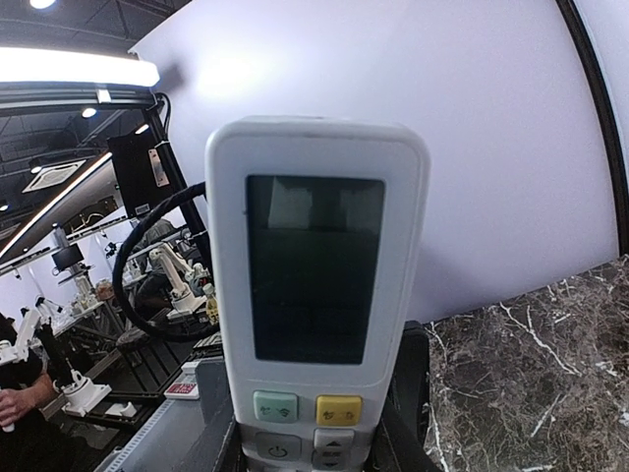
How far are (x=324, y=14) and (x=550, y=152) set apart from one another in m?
0.560

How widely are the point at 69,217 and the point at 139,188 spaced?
426.2cm

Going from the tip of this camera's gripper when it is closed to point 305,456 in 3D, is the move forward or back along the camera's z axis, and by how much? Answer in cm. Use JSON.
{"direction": "back", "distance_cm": 1.7}

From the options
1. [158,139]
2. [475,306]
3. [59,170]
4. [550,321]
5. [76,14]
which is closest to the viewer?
[550,321]

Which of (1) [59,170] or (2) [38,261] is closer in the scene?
(2) [38,261]

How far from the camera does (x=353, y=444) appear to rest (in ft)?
0.242

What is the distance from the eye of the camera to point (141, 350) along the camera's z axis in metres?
1.900

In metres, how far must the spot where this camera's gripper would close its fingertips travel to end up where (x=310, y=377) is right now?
0.034

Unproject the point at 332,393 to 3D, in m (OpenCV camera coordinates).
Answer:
(0.006, 0.035, 0.069)

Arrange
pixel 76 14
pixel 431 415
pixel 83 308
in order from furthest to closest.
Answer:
pixel 83 308 > pixel 76 14 > pixel 431 415

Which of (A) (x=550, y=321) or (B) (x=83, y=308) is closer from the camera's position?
(A) (x=550, y=321)

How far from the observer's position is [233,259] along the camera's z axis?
2.36 inches

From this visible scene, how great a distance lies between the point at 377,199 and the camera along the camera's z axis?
2.20 inches

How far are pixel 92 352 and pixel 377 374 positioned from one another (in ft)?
12.224

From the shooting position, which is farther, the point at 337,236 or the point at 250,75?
the point at 250,75

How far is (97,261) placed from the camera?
11.154 feet

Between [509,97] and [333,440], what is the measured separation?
71.8 cm

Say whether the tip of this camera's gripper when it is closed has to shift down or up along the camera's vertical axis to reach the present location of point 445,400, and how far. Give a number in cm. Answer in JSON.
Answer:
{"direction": "down", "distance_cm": 21.0}

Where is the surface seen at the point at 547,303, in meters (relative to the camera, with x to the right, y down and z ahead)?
(0.490, 0.134, 0.550)

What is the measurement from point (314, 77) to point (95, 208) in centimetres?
454.2

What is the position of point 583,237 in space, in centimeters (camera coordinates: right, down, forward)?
(63.4, 0.1, 58.8)

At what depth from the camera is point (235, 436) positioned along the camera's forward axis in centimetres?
7.2

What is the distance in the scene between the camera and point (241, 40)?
0.669 m

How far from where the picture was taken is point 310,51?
2.098ft

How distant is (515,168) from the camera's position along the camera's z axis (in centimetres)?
59.8

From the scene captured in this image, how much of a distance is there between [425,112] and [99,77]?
0.660 m

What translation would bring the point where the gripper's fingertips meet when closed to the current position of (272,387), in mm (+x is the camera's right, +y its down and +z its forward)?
(-8, -19, -24)
